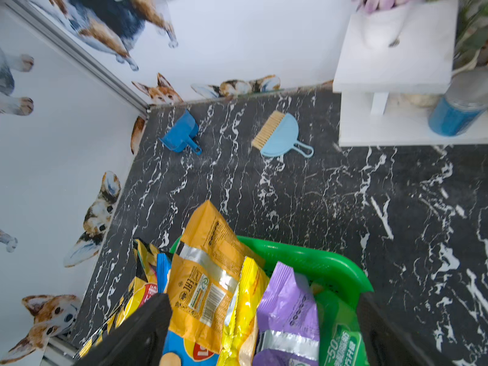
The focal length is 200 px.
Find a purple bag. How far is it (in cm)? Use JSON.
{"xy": [288, 343], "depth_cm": 21.7}
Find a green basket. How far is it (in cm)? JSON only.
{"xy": [326, 266], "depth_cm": 32.8}
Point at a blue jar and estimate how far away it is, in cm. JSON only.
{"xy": [469, 97], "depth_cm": 31.7}
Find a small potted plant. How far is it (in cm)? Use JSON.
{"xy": [385, 13], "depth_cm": 26.6}
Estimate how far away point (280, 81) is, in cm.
58.8
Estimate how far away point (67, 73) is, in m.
0.593
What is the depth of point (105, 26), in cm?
52.1
